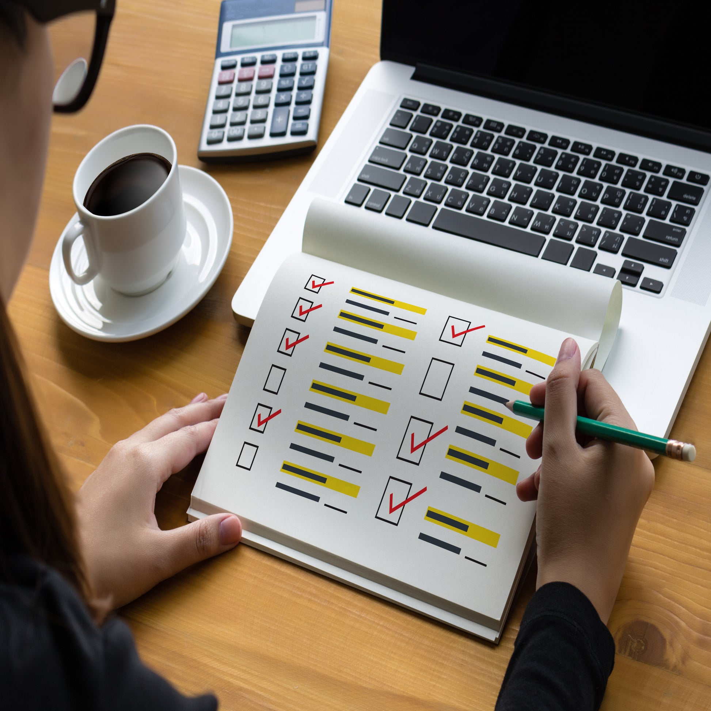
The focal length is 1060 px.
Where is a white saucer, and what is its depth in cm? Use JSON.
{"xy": [168, 296], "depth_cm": 86.2}
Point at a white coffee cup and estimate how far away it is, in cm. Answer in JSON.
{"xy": [133, 230], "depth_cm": 79.4}
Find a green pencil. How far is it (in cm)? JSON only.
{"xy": [614, 433], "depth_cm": 68.9}
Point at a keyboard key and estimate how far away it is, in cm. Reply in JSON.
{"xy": [489, 232], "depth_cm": 85.7}
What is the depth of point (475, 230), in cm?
86.1
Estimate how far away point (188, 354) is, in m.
0.854
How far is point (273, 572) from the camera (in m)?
0.748
